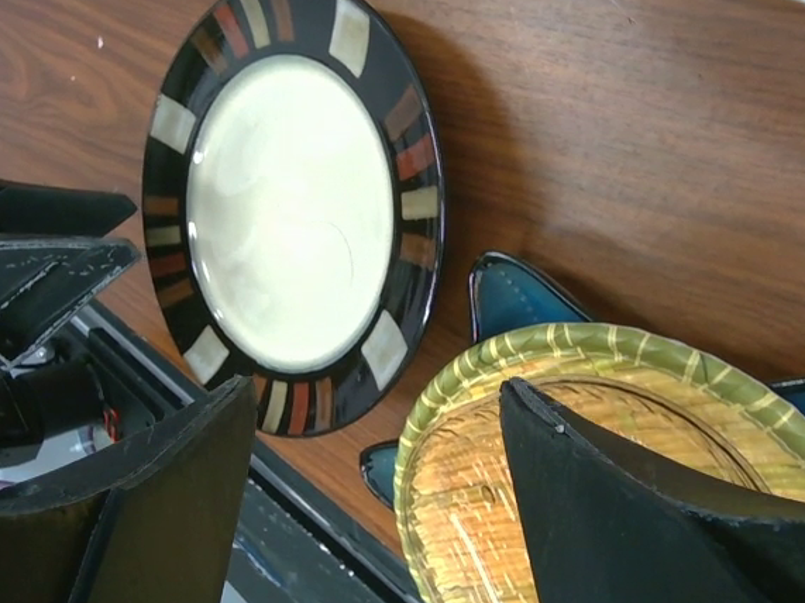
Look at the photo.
Along the tool axis, the black-rimmed cream plate located at x=292, y=206 sits beyond the tool tip by 14.6 cm.
The approach-axis offset between the TCP and the blue star-shaped plate located at x=518, y=300 is 5.9 cm.
In this image, the depth of the amber round plate located at x=467, y=495 is roughly 23.6 cm.
With the gripper as reference, the blue star-shaped plate located at x=518, y=300 sits to the right.
With respect to the gripper tips, the lateral displacement of the black-rimmed cream plate located at x=292, y=206 is 4.4 cm to the left.
